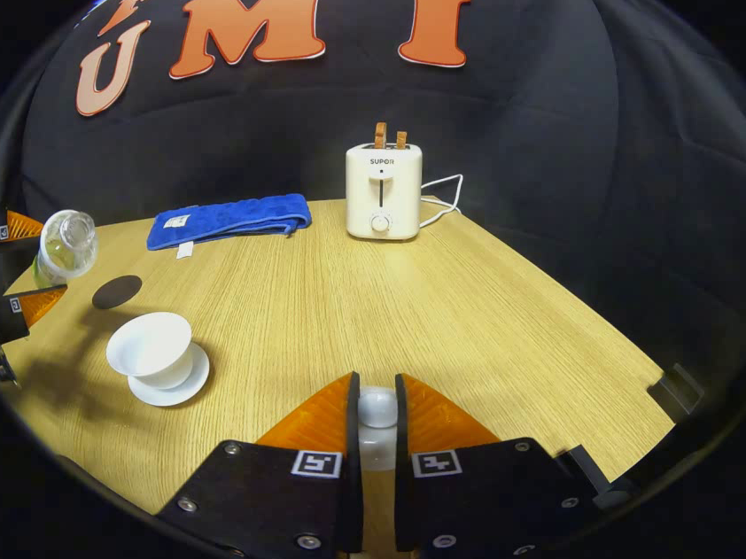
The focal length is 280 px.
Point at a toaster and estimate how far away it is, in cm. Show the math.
Position in the image: (384, 164)
Endpoints: (345, 181), (420, 181)
Size in pixels = 420 - 345 = 75 px
True size: about 12.8 cm
Distance from the camera = focal length * true size / size in pixels = 280 * 12.8 / 75 = 47.8 cm
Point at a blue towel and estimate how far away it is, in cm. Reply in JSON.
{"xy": [275, 215], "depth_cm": 55.3}
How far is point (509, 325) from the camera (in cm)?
28.9
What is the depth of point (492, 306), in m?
0.325
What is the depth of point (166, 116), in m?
0.481
